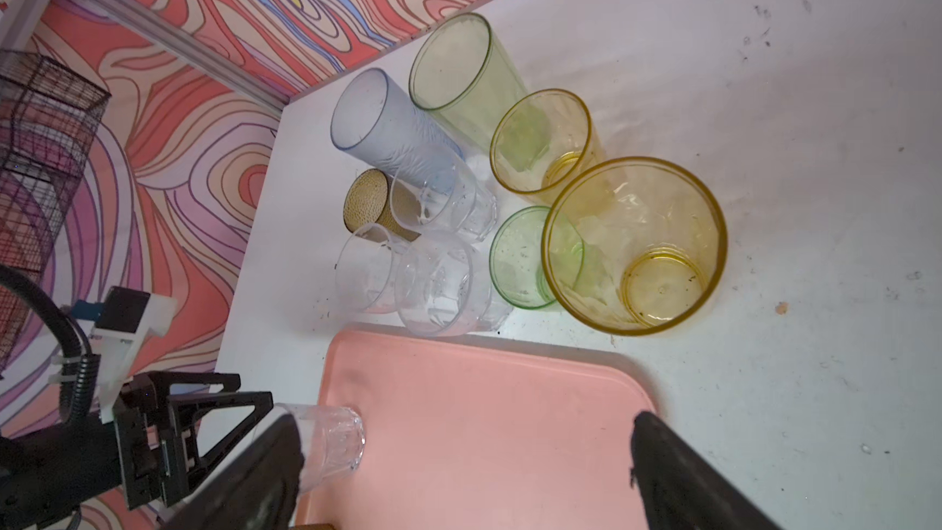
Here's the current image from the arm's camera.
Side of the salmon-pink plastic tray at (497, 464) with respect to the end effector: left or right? Looks like right.
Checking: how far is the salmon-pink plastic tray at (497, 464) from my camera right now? Maybe 316 millimetres.
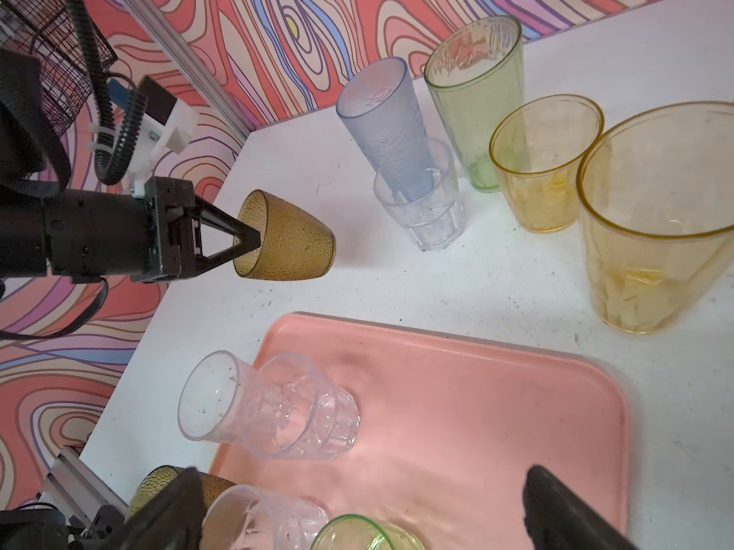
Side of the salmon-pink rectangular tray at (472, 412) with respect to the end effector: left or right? Looks like right.
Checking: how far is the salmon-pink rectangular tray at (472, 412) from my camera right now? Maybe 292 millimetres.
